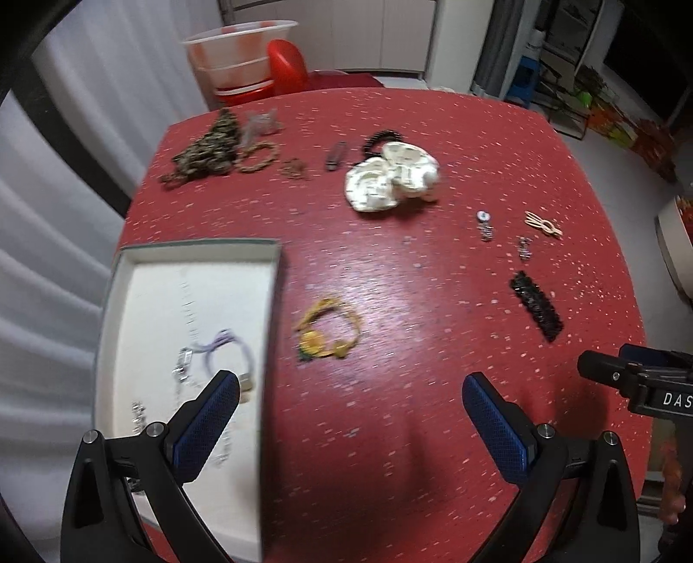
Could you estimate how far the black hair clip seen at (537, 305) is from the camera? About 22.3 cm
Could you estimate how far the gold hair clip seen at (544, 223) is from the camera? About 25.9 cm
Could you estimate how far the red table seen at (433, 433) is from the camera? About 19.6 cm
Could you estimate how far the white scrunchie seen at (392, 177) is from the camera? About 22.8 cm
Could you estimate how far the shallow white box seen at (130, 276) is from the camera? About 24.3 cm
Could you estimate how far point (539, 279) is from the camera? About 23.9 cm
